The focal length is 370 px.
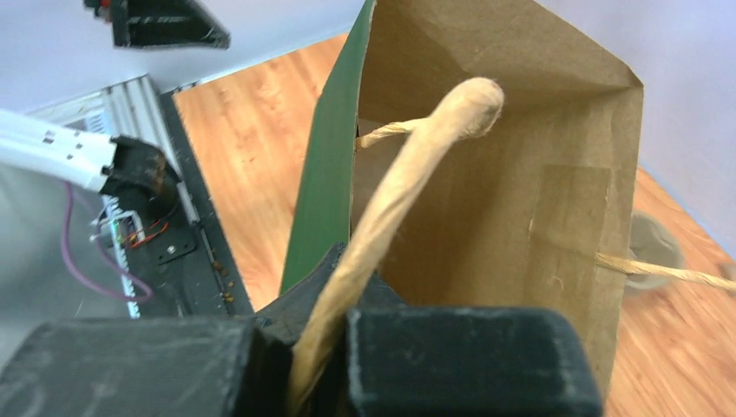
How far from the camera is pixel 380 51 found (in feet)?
0.663

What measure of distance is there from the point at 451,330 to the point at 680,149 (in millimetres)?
764

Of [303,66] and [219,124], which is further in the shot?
[303,66]

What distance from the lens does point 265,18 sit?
2.508 feet

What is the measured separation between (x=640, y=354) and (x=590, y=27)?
54.4cm

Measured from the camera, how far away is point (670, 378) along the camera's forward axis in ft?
1.685

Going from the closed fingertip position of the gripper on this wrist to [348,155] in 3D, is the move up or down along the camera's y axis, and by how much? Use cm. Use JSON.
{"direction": "up", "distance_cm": 3.8}

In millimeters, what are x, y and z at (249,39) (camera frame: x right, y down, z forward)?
(-243, -353, 784)

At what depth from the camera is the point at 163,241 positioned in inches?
23.28

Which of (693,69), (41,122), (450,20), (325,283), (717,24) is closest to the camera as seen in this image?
(325,283)

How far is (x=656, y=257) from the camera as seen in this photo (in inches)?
20.46

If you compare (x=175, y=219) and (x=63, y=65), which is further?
(x=63, y=65)

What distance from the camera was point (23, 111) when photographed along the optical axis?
0.689 metres

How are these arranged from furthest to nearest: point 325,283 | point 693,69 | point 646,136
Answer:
1. point 646,136
2. point 693,69
3. point 325,283

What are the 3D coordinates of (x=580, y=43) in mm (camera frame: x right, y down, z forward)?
(104, -78, 177)

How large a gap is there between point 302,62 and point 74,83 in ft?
1.410

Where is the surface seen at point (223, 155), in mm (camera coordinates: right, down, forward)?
(-253, -92, 669)

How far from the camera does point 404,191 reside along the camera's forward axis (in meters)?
0.082

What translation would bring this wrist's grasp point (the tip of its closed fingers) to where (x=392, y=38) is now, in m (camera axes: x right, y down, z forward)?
(0.020, -0.103, 0.040)

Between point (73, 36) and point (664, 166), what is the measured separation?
40.78 inches

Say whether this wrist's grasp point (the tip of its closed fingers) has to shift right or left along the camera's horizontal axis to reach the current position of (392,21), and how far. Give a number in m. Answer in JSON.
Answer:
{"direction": "right", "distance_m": 0.019}

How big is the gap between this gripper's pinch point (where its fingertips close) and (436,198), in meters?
0.151

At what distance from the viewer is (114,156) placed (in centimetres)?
48.7

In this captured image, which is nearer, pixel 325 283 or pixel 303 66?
pixel 325 283

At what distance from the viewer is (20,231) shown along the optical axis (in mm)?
599

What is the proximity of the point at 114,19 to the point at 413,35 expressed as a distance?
222mm
